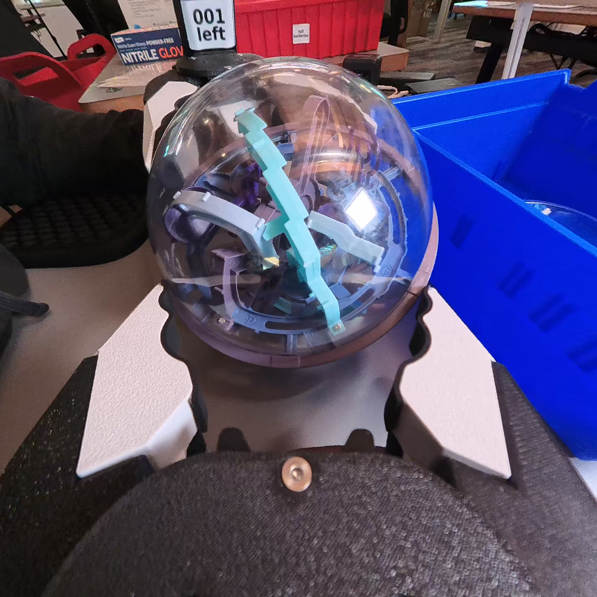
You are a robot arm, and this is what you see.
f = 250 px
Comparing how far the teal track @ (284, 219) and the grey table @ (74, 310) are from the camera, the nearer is the teal track.
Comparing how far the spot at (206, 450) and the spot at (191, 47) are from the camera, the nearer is the spot at (206, 450).
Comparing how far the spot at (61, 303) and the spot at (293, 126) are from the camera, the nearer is the spot at (293, 126).
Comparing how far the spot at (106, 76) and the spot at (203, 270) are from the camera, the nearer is the spot at (203, 270).
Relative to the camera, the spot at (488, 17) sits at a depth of 139.8 centimeters.
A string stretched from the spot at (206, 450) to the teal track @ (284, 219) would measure 14.9 centimeters.
